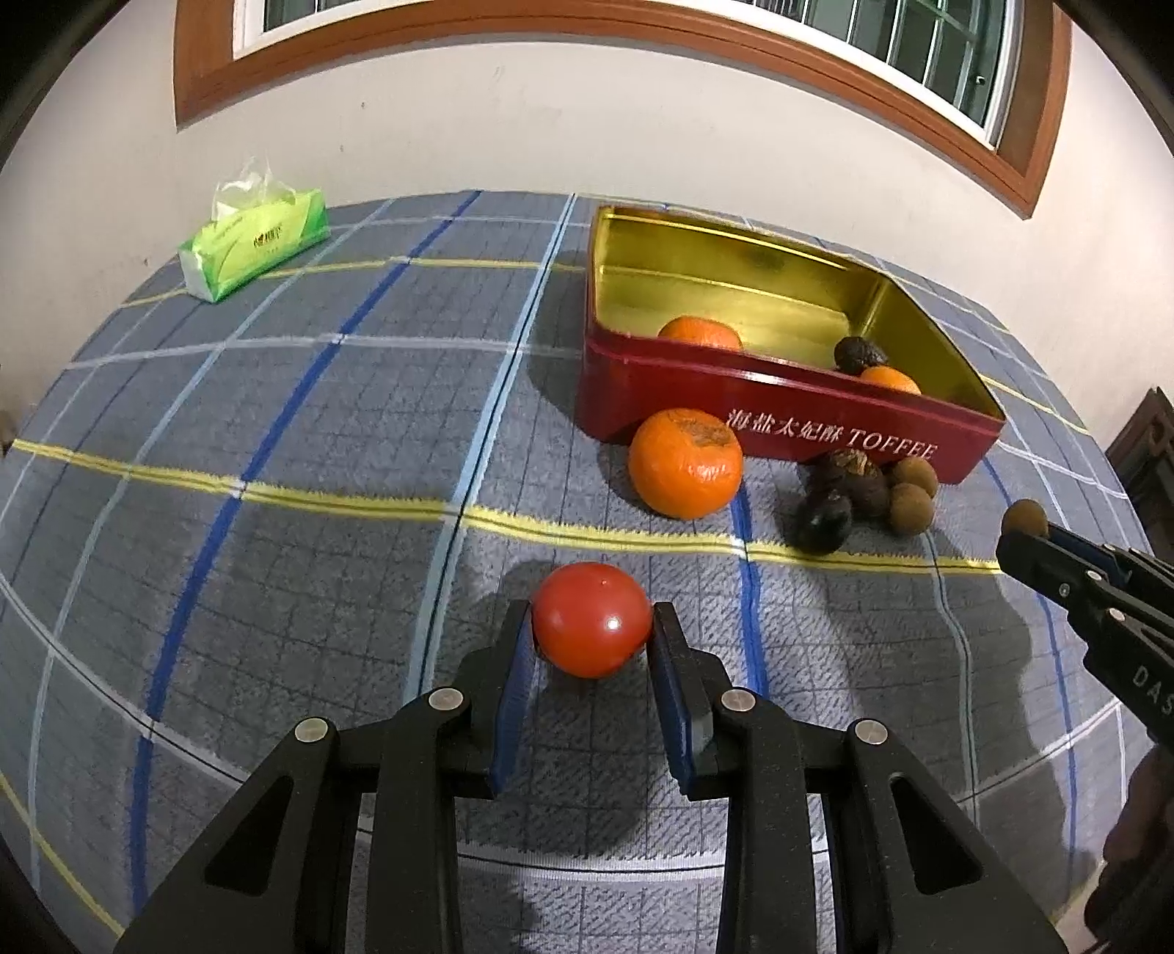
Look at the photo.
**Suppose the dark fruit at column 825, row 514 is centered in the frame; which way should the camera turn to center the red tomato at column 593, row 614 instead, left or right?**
left

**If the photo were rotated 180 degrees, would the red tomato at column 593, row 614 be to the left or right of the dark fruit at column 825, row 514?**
right

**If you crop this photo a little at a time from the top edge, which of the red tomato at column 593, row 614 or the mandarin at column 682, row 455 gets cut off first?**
the mandarin

